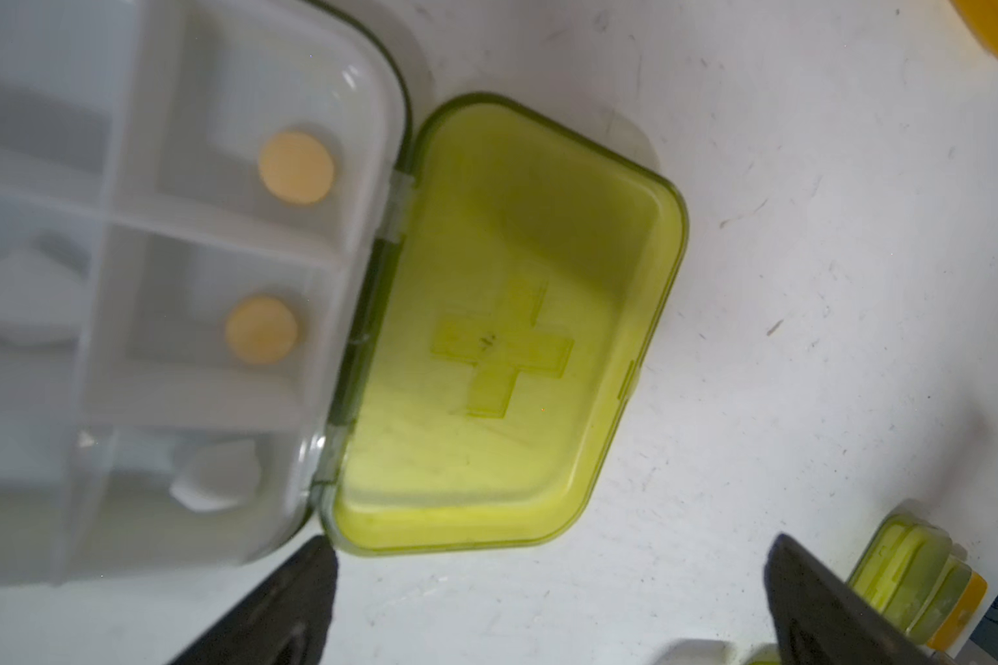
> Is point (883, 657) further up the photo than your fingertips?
no
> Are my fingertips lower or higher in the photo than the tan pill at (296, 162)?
lower
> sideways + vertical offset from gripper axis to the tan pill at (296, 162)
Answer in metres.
0.046 left, 0.074 up
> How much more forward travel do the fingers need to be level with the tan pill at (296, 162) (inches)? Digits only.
0.8
